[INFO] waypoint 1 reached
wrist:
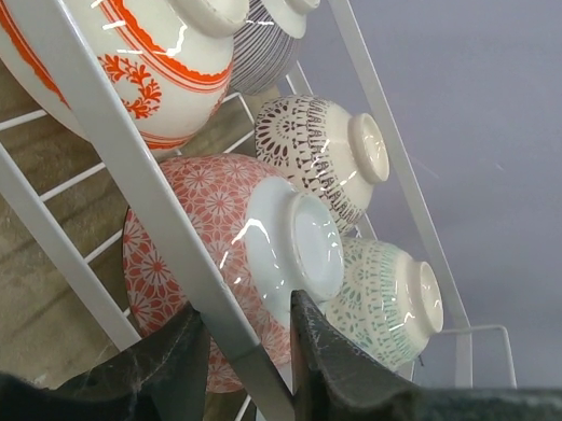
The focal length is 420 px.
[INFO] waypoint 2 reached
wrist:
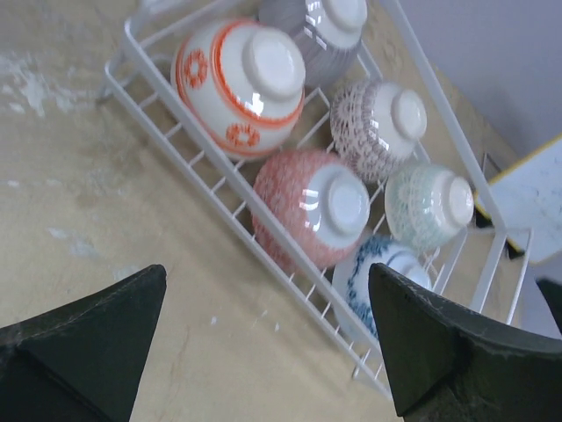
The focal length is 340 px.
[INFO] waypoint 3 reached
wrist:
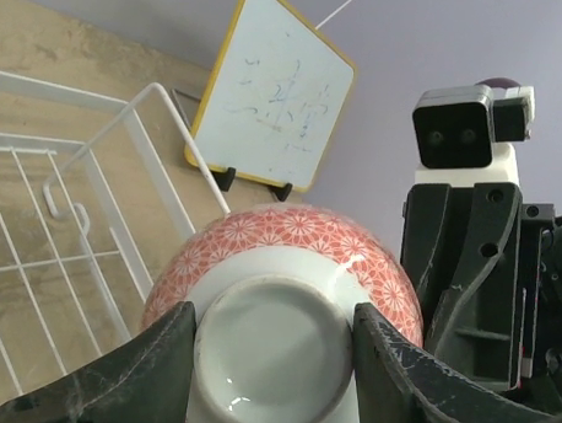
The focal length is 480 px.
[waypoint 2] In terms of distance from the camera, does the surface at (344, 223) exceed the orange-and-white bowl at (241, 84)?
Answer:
Yes
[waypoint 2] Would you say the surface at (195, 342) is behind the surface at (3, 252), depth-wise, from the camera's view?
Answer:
Yes
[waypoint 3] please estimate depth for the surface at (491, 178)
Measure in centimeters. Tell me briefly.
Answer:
26.5 cm from the camera.
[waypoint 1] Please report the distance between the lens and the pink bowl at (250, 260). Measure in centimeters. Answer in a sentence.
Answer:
It's 15.6 cm away.
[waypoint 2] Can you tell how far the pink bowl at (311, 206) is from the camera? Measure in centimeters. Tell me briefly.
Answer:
Roughly 26.2 cm.
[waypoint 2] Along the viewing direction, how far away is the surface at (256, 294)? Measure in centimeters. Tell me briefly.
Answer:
Close to 33.5 cm.
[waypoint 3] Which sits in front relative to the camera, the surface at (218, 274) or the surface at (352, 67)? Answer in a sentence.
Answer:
The surface at (218, 274) is closer.
